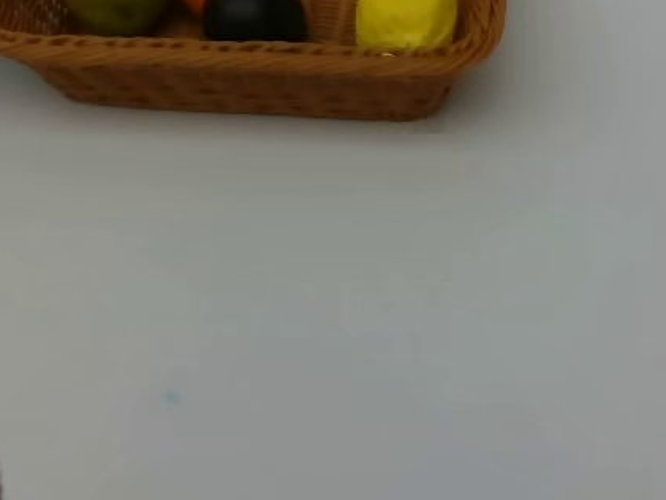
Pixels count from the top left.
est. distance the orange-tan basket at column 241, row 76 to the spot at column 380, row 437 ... 0.210m.
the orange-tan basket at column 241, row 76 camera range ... 0.511m.
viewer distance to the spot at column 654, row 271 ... 0.467m.
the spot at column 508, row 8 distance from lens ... 0.616m.
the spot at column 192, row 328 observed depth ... 0.463m.
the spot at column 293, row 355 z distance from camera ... 0.449m.
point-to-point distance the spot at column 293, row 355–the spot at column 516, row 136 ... 0.188m.
